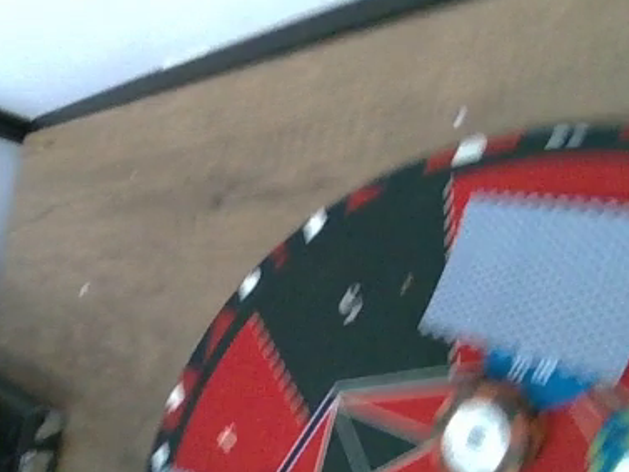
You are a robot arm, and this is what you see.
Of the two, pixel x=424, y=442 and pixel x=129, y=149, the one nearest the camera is pixel x=424, y=442.
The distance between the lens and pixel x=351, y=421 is 31.8 centimeters.
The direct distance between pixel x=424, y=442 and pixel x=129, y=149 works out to 36.3 centimeters.
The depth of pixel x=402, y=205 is 33.0 centimeters.
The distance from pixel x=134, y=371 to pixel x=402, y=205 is 24.5 centimeters.
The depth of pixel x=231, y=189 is 43.0 centimeters.
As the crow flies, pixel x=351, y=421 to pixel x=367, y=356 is 3.3 centimeters.
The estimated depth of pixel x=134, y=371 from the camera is 46.0 centimeters.
